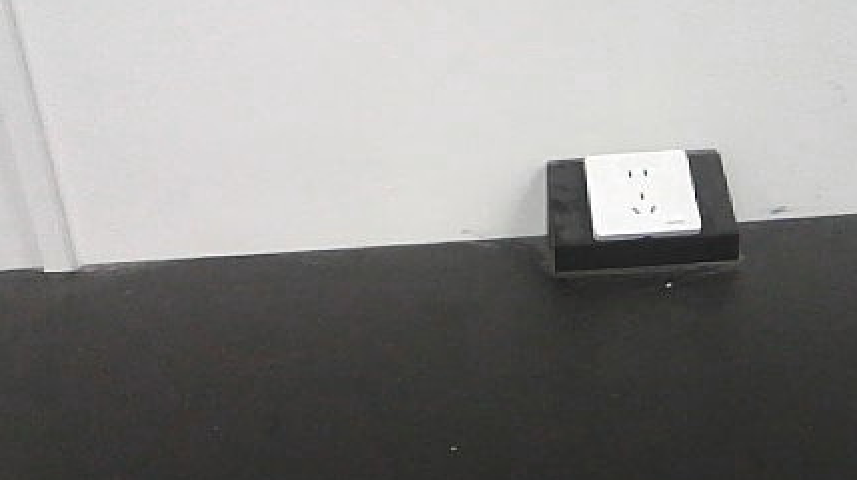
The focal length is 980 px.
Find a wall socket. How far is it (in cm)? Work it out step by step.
Position in the image: (641, 193)
Edges: (589, 198), (693, 191)
Span in the image = sqrt((693 - 589)^2 + (198 - 191)^2) = 104 px
Real span ≈ 8.4 cm
Distance = focal length * real span / span in the image = 980 * 8.4 / 104 = 79.2 cm
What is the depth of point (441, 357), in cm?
66.5
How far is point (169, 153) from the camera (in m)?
0.833
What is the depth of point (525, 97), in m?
0.817
